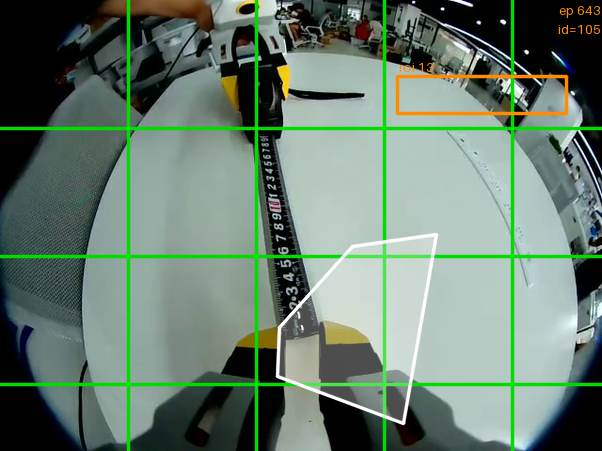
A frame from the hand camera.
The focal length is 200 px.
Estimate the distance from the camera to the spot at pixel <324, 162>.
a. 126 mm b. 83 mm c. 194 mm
c.
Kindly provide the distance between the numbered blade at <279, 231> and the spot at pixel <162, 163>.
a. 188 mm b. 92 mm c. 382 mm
a.
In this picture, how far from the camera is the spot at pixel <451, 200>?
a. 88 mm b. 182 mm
b.
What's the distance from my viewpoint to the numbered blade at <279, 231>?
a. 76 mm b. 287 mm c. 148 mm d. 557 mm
c.
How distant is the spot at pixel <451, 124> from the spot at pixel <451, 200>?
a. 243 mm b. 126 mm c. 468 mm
a.
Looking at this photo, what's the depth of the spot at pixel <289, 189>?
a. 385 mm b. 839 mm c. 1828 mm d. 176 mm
d.
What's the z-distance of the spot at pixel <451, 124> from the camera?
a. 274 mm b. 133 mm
a.
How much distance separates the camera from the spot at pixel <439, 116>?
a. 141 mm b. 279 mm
b.
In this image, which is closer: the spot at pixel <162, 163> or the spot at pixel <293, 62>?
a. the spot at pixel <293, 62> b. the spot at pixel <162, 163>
b.
